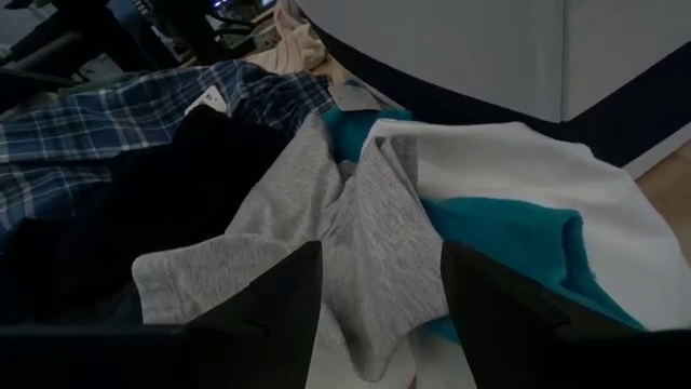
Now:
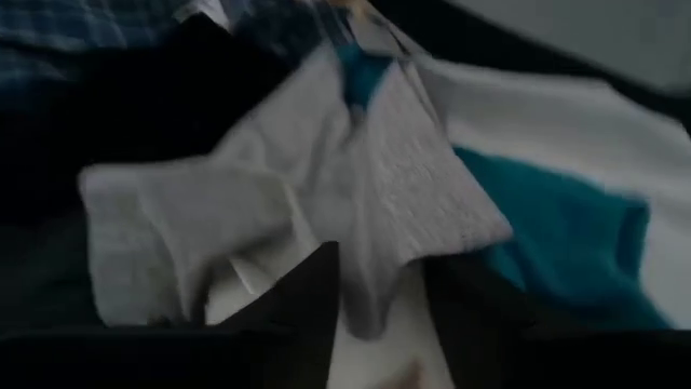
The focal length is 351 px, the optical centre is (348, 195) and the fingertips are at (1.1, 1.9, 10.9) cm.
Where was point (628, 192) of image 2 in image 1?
[562, 205]
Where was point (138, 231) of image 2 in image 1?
[178, 301]
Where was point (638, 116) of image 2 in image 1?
[550, 143]
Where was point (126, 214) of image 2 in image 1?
[167, 288]
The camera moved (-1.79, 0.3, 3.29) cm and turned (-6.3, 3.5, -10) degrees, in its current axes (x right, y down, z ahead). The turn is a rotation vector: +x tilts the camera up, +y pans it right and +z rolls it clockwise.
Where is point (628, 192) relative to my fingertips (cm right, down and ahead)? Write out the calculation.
Match in image 1: (562, 205)
Lens distortion: small
Corrected for the turn = (562, 205) rotated by (6.3, -3.5, 10) degrees = (532, 201)
Shift in x = 532 - 628 = -96 px
Pixels from centre = 532 - 348 = 184 px
Depth = (focal length * move right - pixels from centre * move ahead) / shift = (351 * (-1.79) - 184 * 3.29) / (-96) = (-628.29 - 605.36) / (-96) = -1233.65 / (-96) = 12.9 cm
Right of the camera ≈ 10.5 cm
Down from the camera ≈ -0.1 cm
Offset = (right, down, depth) - fingertips = (10.5, -0.1, 12.9) - (1.1, 1.9, 10.9) = (9.4, -2.0, 2.0) cm
Between the fingers? no
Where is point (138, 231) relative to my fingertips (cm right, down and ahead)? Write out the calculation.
Match in image 1: (178, 301)
Lens distortion: small
Corrected for the turn = (178, 301) rotated by (6.3, -3.5, 10) degrees = (142, 230)
Shift in x = 142 - 138 = 4 px, too small to triangulate
Estimated depth ≈ 13.4 cm
Right of the camera = (x - centre x) * depth / focal length = (138 - 348) * 13.4 / 351 = -8.0 cm
Down from the camera = (y - centre y) * depth / focal length = (231 - 195) * 13.4 / 351 = 1.4 cm
Offset = (right, down, depth) - fingertips = (-8.0, 1.4, 13.4) - (1.1, 1.9, 10.9) = (-9.1, -0.5, 2.5) cm
Between the fingers? no
